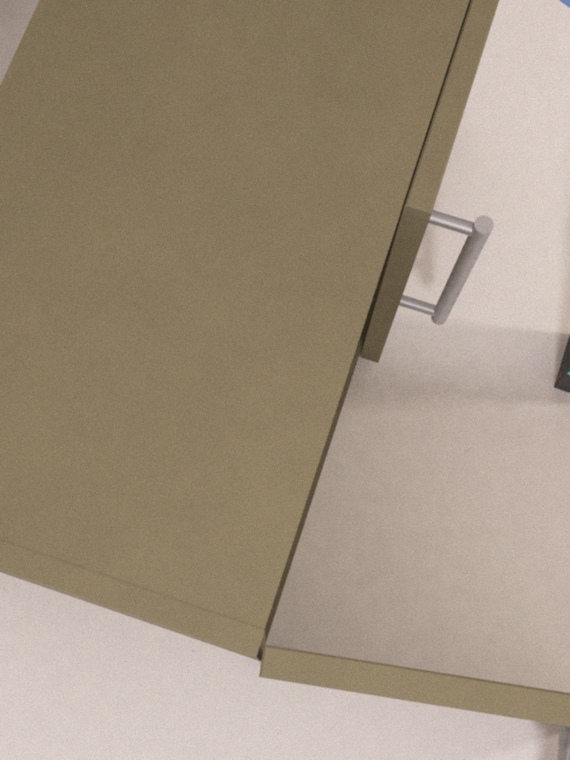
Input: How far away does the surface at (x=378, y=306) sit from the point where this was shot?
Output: 66 cm.
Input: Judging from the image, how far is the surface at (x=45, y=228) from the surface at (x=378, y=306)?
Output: I'd say 23 cm.
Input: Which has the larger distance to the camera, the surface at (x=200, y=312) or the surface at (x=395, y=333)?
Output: Looks like the surface at (x=395, y=333).
